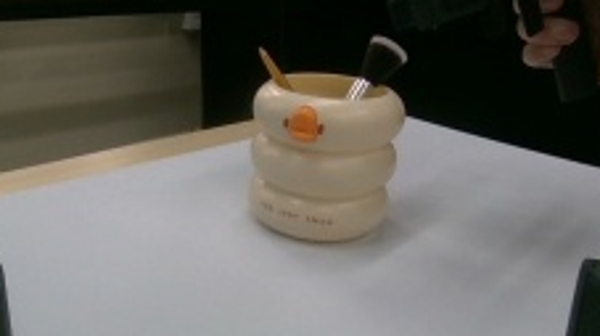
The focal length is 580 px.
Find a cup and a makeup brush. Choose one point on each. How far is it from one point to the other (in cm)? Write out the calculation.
Cup: pixel (323, 144), depth ≈ 35.9 cm
Makeup brush: pixel (384, 56), depth ≈ 39.0 cm
Gap across the image ≈ 8.0 cm
Depth gap = 39.0 − 35.9 = 3.1 cm
Distance = √(gap across the image² + depth gap²) = √(8.0² + 3.1²) = 8.6 cm
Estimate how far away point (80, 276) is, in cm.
34.6
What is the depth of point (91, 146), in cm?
174.0
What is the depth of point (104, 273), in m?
0.349
